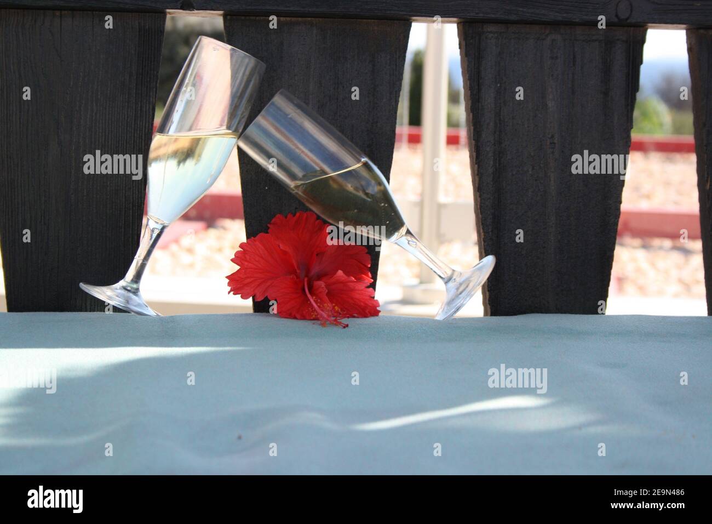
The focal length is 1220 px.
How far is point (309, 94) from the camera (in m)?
0.908
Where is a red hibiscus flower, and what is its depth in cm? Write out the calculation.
Location: (305, 272)
Endpoints: (237, 251), (377, 301)
Size in pixels = √((377 - 237)² + (301 - 251)²) = 149 px
Real size ≈ 10.5 cm
Distance from the camera = focal length · real size / size in pixels = 1220 · 10.5 / 149 = 86.0 cm
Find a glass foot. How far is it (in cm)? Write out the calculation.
Location: (120, 298)
Endpoints: (80, 283), (160, 315)
Size in pixels = √((160 - 80)² + (315 - 283)²) = 86 px
Real size ≈ 6.0 cm
Distance from the camera = focal length · real size / size in pixels = 1220 · 6.0 / 86 = 85.1 cm
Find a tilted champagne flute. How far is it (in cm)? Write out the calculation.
Location: (188, 149)
Endpoints: (120, 306), (233, 47)
Size in pixels = √((233 - 120)² + (306 - 47)²) = 283 px
Real size ≈ 19.2 cm
Distance from the camera = focal length · real size / size in pixels = 1220 · 19.2 / 283 = 82.8 cm
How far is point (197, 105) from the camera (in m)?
0.817
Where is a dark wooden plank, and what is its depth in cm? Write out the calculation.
Location: (325, 91)
Endpoints: (255, 309), (351, 21)
Size in pixels = √((351 - 255)² + (309 - 21)²) = 304 px
Real size ≈ 22.7 cm
Distance from the camera = focal length · real size / size in pixels = 1220 · 22.7 / 304 = 91.1 cm
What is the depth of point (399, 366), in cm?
76.5
